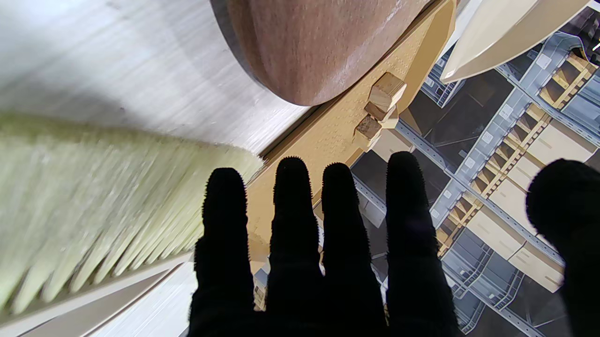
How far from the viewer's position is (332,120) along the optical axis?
10.79 inches

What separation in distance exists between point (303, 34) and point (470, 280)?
0.696 metres

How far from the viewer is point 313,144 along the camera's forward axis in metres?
0.274

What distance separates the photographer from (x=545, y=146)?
1.920 feet

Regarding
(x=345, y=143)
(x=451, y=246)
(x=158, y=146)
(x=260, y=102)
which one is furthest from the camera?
(x=451, y=246)

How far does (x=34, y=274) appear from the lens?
3.64 inches

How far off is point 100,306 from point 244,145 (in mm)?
119

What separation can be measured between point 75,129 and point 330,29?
119 mm

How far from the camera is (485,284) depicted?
1.928 ft

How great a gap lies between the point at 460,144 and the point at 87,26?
0.722 meters

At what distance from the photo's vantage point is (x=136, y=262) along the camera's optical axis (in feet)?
0.459

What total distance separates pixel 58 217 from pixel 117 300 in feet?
0.277

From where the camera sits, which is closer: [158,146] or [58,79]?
[58,79]

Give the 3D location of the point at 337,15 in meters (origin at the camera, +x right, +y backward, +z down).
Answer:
(0.016, -0.132, -0.078)

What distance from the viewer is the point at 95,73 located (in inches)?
3.11

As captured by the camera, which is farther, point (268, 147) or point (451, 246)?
point (451, 246)

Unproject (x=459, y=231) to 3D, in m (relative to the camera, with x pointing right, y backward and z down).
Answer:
(0.371, -0.618, 0.157)

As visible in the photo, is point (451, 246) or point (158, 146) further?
point (451, 246)

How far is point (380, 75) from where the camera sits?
29.7cm

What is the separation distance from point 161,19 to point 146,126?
0.042 metres

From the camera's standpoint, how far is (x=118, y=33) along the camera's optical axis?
7.7 cm

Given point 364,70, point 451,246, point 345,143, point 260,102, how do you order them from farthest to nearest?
1. point 451,246
2. point 345,143
3. point 364,70
4. point 260,102

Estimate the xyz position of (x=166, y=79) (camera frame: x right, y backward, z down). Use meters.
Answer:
(-0.054, -0.099, -0.034)
